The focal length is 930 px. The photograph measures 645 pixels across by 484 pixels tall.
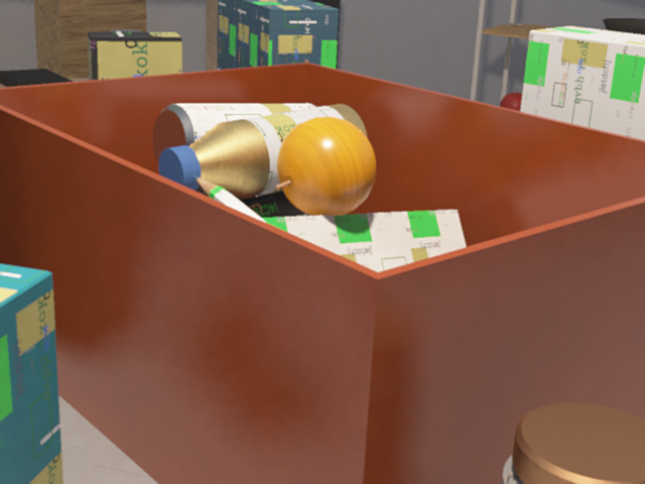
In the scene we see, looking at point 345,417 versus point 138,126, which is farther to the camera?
point 138,126

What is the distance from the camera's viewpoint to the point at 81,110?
671mm

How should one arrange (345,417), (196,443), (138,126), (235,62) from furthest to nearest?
(235,62)
(138,126)
(196,443)
(345,417)

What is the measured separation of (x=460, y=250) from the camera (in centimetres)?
36.6

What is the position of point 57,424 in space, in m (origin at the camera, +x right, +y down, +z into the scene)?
(-0.081, 0.056, 0.286)

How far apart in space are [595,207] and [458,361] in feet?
0.87

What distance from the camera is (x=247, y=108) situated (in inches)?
27.21

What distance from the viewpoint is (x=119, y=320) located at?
49.8 cm

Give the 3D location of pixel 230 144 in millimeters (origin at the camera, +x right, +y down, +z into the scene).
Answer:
(-59, -62, 596)

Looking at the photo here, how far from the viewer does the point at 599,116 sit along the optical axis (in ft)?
2.10

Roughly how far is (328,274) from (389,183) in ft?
1.31

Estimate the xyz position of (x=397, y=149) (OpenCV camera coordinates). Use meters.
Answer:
(0.059, -0.073, 0.732)

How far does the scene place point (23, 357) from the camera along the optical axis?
0.857ft

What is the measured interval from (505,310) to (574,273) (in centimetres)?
4.9

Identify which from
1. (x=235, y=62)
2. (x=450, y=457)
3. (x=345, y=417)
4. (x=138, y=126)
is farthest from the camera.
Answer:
(x=235, y=62)

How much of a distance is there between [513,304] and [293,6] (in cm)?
48.4

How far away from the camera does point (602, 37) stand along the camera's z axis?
63.8cm

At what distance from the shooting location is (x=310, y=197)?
55.0cm

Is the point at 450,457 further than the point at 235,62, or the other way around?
the point at 235,62

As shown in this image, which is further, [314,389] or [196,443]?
[196,443]

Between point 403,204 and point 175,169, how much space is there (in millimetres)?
219

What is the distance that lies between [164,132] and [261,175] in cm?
10.2

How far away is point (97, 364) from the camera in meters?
0.53
